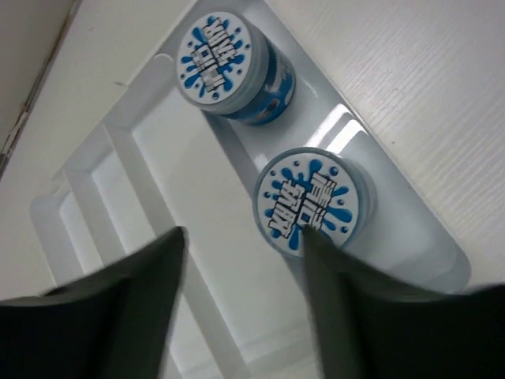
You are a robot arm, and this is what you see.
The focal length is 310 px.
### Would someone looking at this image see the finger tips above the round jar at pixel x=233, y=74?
no

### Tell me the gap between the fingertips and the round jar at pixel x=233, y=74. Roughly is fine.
4 inches

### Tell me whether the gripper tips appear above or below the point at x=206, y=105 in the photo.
below

